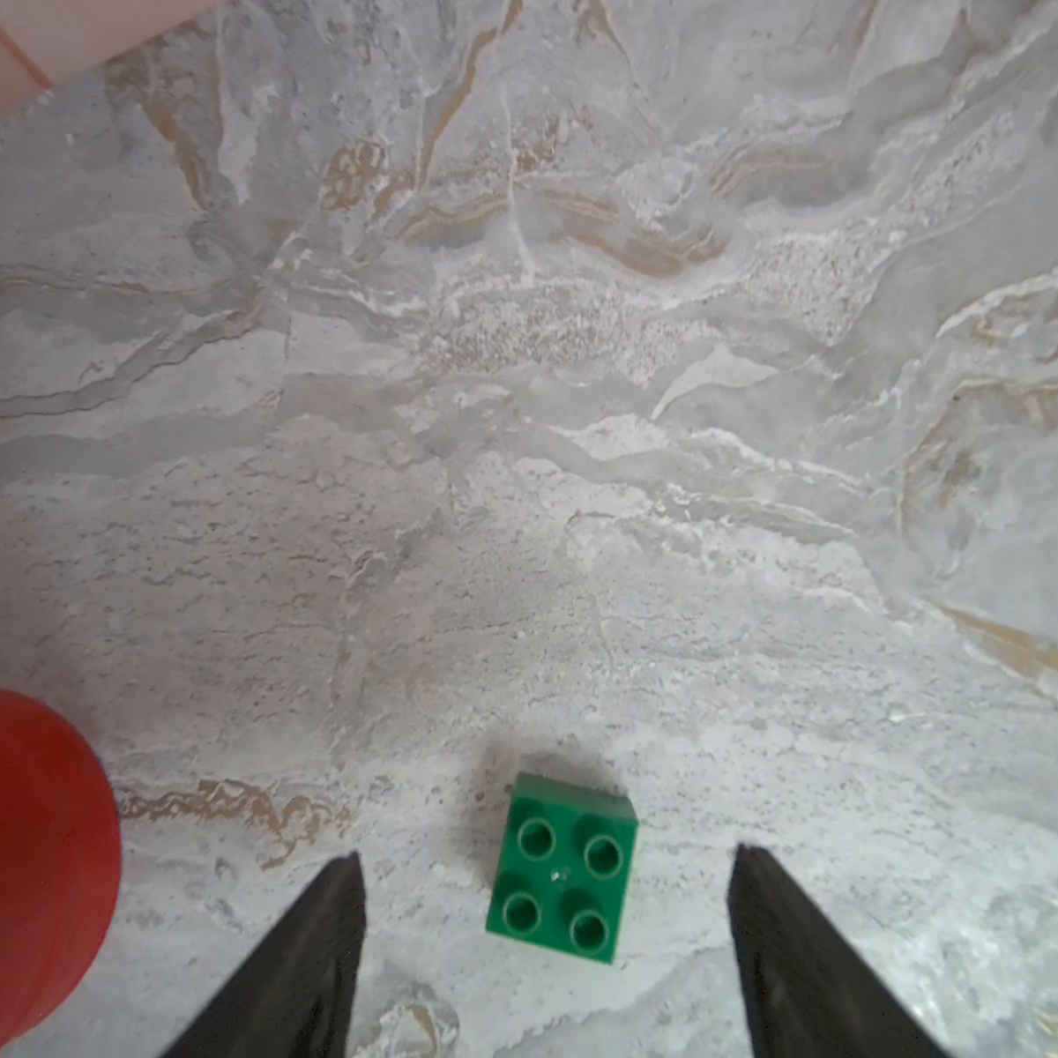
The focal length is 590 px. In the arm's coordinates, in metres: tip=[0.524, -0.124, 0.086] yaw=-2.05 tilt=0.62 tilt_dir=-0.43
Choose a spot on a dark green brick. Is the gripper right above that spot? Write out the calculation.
Dark green brick: pixel (566, 857)
Going straight down, the gripper lands at: (556, 795)
Offset right in the image: about 0.003 m
Offset up in the image: about -0.012 m
Image right, in the arm's axes = (cos(yaw), sin(yaw)) = (cos(-2.05), sin(-2.05)) = (-0.461, -0.887)
Image up, in the arm's axes = (-sin(yaw), cos(yaw)) = (0.887, -0.461)
Move = offset right * image right + offset up * image up = 0.003 * (-0.461, -0.887) + (-0.012) * (0.887, -0.461) = (-0.012, 0.003) m
Goal = tip + move = (0.524, -0.124) + (-0.012, 0.003) = (0.512, -0.121) m
Distance to move = sqrt((-0.012)^2 + 0.003^2) = 0.012 m
Lined up (within 0.02 m)? 0.012 < 0.02, so yes
